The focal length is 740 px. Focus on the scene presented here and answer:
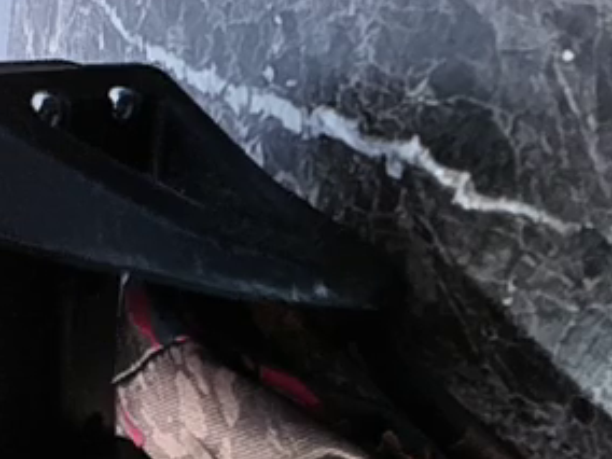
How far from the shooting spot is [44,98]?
0.410ft

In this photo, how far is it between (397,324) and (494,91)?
0.143 feet

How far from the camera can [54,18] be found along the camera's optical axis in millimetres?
375

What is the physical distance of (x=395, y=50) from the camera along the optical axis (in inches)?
4.66

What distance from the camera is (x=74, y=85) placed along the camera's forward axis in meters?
0.130

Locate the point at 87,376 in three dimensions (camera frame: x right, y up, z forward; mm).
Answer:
(-51, -34, 166)

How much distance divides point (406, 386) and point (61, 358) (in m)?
0.079

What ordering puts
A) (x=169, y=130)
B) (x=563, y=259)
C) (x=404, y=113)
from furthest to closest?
(x=169, y=130), (x=404, y=113), (x=563, y=259)

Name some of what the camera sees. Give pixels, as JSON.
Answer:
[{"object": "tie", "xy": [240, 438]}]

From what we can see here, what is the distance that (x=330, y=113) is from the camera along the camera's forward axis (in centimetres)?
13.6

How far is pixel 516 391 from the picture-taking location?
3.89 inches

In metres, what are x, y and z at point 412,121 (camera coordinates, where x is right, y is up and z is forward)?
(0.017, 0.017, 0.115)

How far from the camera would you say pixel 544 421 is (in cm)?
9.5

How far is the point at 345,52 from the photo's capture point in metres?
0.131

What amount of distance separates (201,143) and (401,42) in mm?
44

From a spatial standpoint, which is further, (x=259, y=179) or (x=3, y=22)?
(x=3, y=22)

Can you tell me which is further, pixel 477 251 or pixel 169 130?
pixel 169 130

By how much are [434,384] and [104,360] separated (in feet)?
0.293
